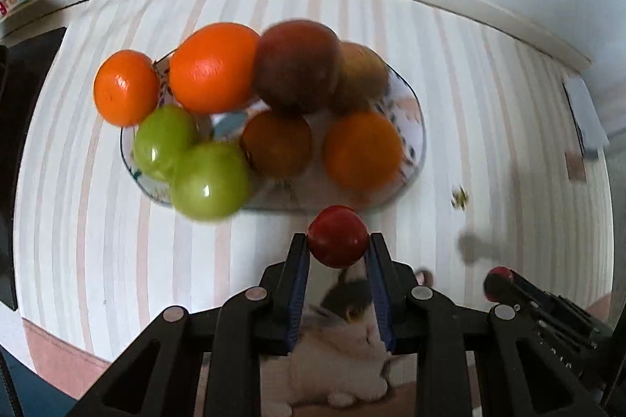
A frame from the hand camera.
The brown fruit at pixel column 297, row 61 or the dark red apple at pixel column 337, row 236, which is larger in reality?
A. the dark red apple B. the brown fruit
B
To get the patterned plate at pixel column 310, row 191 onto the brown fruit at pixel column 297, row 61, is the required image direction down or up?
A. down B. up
B
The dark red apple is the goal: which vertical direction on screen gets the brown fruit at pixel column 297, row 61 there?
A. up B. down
B
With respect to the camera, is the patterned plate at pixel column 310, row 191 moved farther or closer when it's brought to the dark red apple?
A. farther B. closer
B
